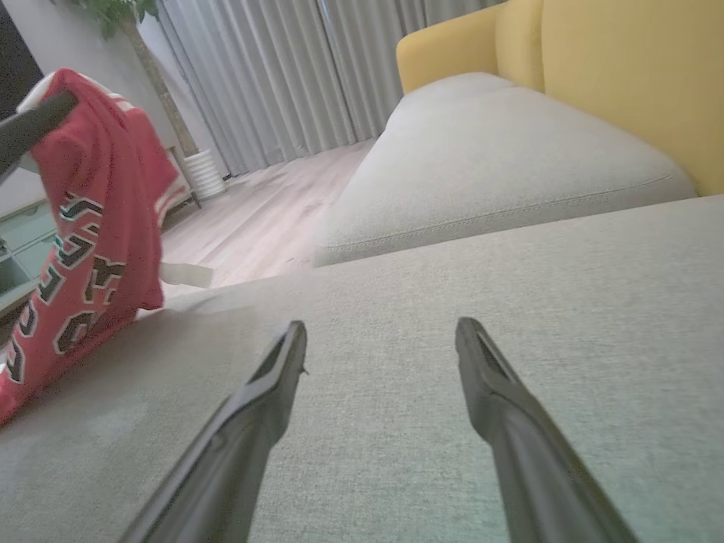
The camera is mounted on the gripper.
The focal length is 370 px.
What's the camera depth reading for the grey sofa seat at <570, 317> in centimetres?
Approx. 21.4 centimeters.
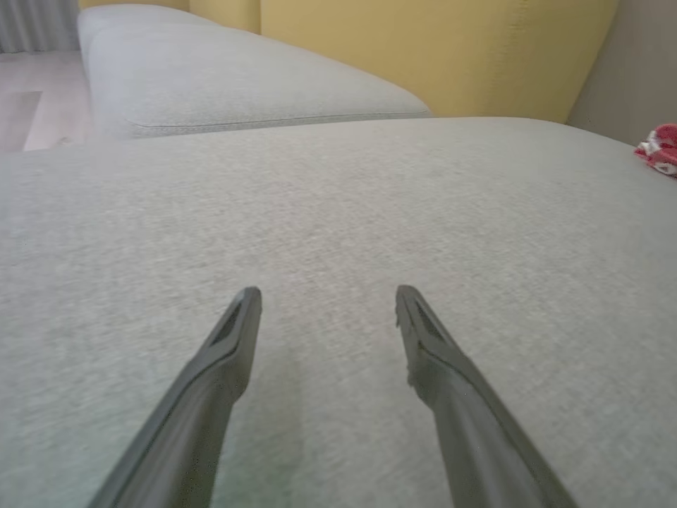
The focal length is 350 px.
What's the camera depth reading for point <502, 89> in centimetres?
Approx. 63.4 centimeters.
